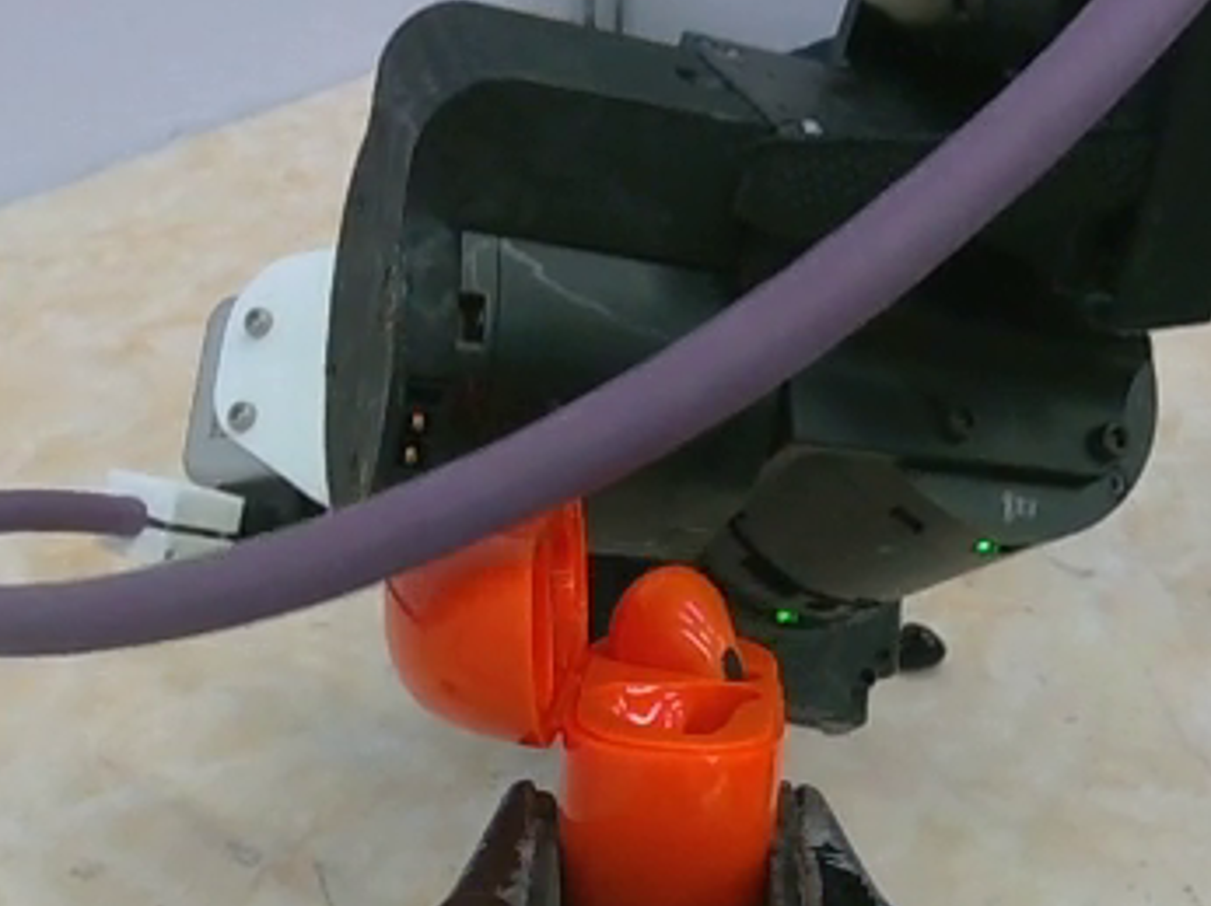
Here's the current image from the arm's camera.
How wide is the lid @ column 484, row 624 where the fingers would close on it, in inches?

Best guess: 0.7 in.

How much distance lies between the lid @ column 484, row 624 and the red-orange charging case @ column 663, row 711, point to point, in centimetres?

1.8 cm

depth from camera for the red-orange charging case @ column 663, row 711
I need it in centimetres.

That's 12.5 cm.

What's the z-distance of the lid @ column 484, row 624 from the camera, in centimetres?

I'd estimate 11.8 cm.

